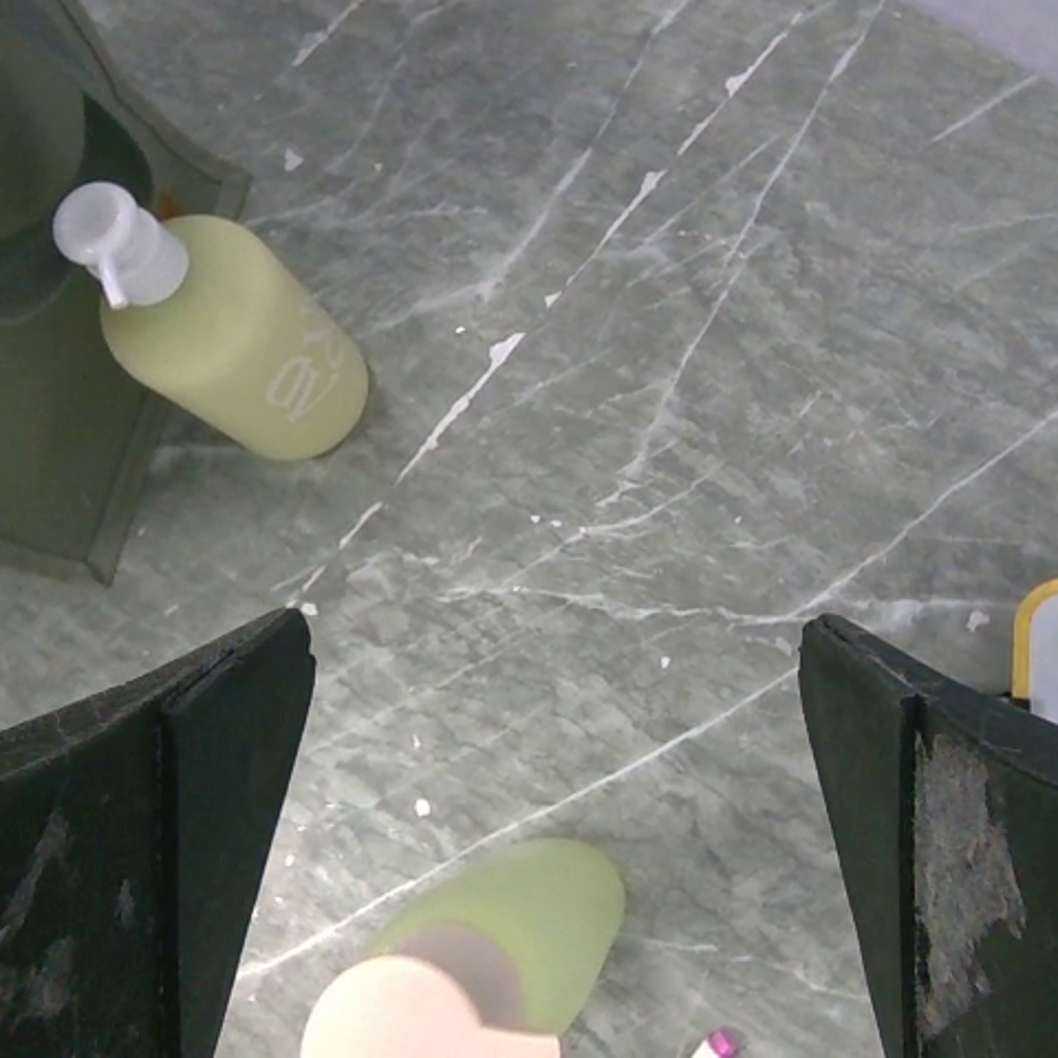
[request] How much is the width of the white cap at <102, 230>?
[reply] 3.0 centimetres
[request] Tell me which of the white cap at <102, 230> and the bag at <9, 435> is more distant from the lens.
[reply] the bag
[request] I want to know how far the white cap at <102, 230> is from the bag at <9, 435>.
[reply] 14.8 centimetres
